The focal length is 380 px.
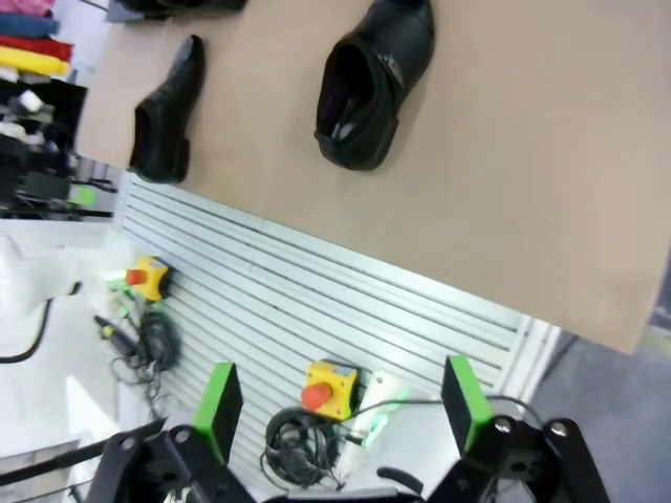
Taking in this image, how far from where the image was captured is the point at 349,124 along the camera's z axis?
16.48 inches

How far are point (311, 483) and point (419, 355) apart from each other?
32.7 cm

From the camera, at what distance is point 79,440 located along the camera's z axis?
768 mm

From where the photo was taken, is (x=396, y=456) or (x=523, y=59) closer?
(x=523, y=59)

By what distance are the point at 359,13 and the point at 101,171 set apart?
2378 millimetres

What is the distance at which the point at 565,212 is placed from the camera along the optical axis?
35.3 centimetres

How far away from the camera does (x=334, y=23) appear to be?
18.31 inches

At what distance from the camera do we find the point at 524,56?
1.176 feet

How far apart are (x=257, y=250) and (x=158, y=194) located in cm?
34.1

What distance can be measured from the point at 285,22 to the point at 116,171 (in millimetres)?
2071

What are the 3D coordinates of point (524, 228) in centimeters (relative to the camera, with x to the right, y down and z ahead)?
(20.4, -3.3, 37.5)

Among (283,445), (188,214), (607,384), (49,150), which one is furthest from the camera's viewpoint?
(49,150)

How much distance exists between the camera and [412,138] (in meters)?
0.427

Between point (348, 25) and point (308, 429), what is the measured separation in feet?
2.162

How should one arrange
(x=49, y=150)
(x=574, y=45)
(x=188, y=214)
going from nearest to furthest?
(x=574, y=45)
(x=188, y=214)
(x=49, y=150)

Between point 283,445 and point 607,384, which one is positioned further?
point 607,384

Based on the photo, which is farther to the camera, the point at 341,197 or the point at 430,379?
the point at 430,379

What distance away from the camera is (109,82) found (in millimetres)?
736

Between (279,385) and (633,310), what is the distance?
599 mm

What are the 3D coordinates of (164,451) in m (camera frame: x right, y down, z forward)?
(-0.047, 0.053, 0.090)

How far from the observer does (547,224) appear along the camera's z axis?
0.364m

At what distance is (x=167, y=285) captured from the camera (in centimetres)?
82.5

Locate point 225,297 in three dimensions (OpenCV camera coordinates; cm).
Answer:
(-21.8, 7.6, 74.8)
